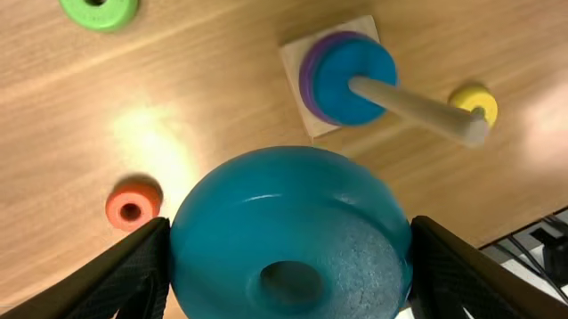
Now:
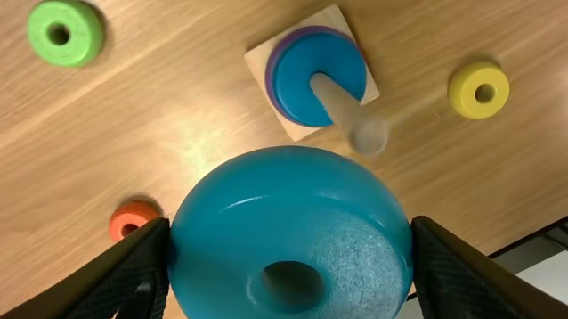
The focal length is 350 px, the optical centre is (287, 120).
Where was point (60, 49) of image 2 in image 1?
[90, 10]
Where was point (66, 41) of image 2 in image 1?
[100, 3]
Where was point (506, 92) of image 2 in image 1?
[494, 116]
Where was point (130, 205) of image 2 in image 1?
[131, 185]
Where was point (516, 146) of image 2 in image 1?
[490, 164]
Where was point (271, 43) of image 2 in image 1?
[309, 41]
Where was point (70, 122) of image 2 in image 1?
[81, 90]
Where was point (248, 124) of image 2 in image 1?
[268, 115]
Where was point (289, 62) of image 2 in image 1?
[334, 61]
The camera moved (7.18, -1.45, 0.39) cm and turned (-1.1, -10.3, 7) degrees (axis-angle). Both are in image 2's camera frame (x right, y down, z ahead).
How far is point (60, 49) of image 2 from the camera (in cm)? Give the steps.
Match in image 1: (90, 10)
Lens distortion: small
Without the rotation = (90, 10) rotated by (1.1, 10.3, -7) degrees = (154, 31)
Parallax in x = 154 − 60 = 94 px
Pixels from centre = 154 − 287 = -133 px
Depth = (focal length × move right − pixels from centre × move ahead) ÷ parallax = (350 × 7.18 − (-133) × 0.39) ÷ 94 = (2513 − (-51.87)) ÷ 94 = 2564.87 ÷ 94 = 27.3 cm
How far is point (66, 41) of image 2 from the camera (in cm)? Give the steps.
Match in image 1: (100, 3)
Lens distortion: small
Without the rotation = (100, 3) rotated by (1.1, 10.3, -7) degrees = (162, 23)
Parallax in x = 162 − 66 = 96 px
Pixels from centre = 162 − 287 = -125 px
Depth = (focal length × move right − pixels from centre × move ahead) ÷ parallax = (350 × 7.18 − (-125) × 0.39) ÷ 96 = (2513 − (-48.75)) ÷ 96 = 2561.75 ÷ 96 = 26.7 cm
